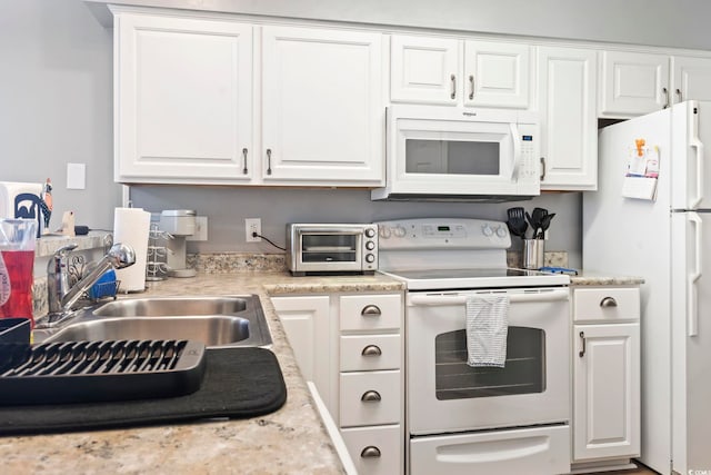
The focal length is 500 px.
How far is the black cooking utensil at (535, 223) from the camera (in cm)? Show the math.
Edge pixels: (534, 207), (534, 238)
Physical size ≈ 16.5 cm
Apparent size = 238 - 207 = 31 px
Depth = focal length × physical size / apparent size = 500 × 16.5 / 31 = 266.1 cm
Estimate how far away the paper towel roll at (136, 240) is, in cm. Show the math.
Edge pixels: (132, 207), (129, 292)
Physical size ≈ 29.9 cm
Apparent size = √((132 - 129)² + (292 - 207)²) = 85 px
Depth = focal length × physical size / apparent size = 500 × 29.9 / 85 = 175.9 cm
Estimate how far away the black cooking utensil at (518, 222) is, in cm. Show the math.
Edge pixels: (520, 206), (520, 238)
Physical size ≈ 16.9 cm
Apparent size = 238 - 206 = 32 px
Depth = focal length × physical size / apparent size = 500 × 16.9 / 32 = 264.1 cm
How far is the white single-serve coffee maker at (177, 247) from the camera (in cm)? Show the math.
Edge pixels: (178, 209), (178, 277)
Physical size ≈ 30.4 cm
Apparent size = 277 - 209 = 68 px
Depth = focal length × physical size / apparent size = 500 × 30.4 / 68 = 223.5 cm
